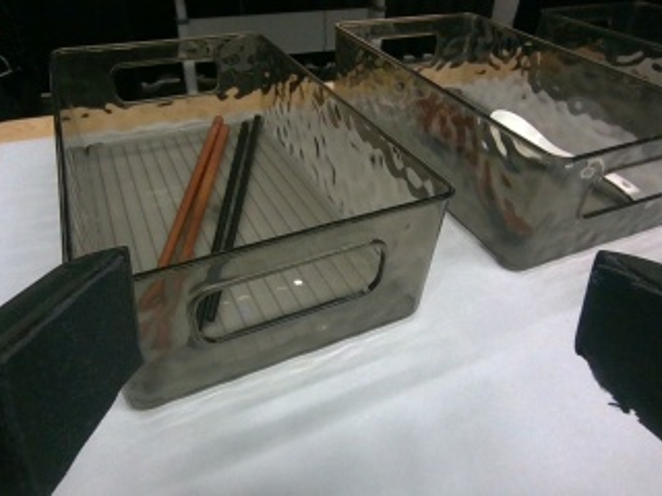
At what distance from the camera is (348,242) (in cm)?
18.0

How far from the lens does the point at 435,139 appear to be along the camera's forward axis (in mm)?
304

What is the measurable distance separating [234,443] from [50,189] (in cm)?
24.2

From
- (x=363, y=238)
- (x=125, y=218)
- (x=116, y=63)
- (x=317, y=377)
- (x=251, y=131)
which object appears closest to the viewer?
(x=363, y=238)

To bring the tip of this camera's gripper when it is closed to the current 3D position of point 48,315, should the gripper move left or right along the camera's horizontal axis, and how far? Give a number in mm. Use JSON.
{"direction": "left", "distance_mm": 44}

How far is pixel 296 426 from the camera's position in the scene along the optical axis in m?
0.190

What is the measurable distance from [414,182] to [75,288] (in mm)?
178

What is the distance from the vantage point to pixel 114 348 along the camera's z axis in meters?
0.075

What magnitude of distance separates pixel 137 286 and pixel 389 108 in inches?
10.09

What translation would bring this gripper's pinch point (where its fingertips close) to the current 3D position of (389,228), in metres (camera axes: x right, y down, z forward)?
(0.019, -0.016, 0.073)

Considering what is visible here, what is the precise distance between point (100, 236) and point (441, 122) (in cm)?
22.8

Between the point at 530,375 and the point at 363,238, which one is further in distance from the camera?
the point at 530,375

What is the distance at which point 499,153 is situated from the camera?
0.833 feet

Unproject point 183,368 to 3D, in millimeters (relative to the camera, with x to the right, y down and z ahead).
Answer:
(-61, 50, 184)

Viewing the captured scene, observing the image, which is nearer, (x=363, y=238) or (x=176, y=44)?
(x=363, y=238)

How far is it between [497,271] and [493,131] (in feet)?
0.270

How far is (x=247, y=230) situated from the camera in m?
0.285

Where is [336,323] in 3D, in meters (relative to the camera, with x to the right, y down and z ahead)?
(0.002, 0.036, 0.213)

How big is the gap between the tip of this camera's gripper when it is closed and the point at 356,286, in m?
0.140

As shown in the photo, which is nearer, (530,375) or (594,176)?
(530,375)

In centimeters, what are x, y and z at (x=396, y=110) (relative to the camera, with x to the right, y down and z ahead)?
(4.8, -10.3, 33.8)

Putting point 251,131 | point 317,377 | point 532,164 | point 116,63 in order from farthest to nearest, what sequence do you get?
point 251,131
point 116,63
point 532,164
point 317,377

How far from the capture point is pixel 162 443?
0.181 meters

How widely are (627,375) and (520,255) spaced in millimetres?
197

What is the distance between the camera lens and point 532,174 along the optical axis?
237mm

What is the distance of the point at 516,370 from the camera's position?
219 mm

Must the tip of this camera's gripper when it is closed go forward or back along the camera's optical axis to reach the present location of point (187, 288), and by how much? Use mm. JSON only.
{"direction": "forward", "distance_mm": 43}
